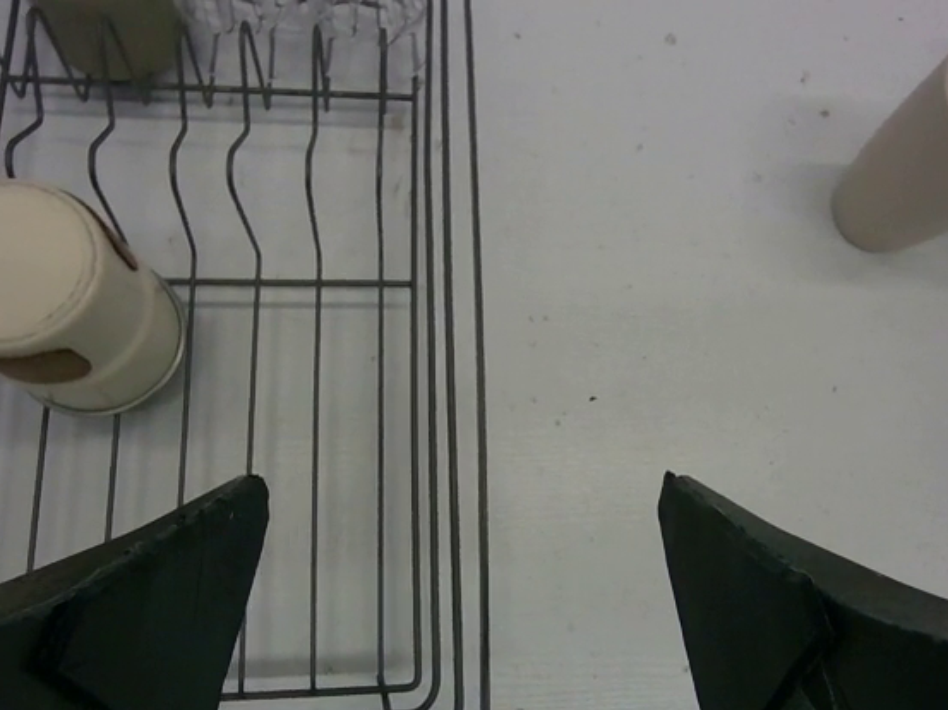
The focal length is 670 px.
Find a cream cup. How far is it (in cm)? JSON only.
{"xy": [55, 292], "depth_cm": 22.6}
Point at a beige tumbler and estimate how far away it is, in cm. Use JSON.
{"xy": [938, 146], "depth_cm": 30.7}
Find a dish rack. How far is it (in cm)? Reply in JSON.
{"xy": [450, 343], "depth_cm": 34.9}
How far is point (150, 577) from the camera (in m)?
0.108
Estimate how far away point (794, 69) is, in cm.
41.7
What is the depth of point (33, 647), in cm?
8.0
